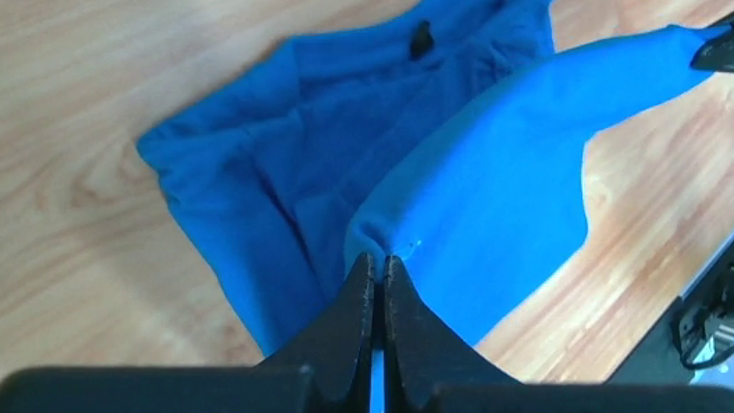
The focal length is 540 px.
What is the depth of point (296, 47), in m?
0.250
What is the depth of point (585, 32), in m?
0.379
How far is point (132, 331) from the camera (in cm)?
23.7
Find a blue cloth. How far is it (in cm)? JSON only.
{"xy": [356, 145], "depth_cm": 27.7}
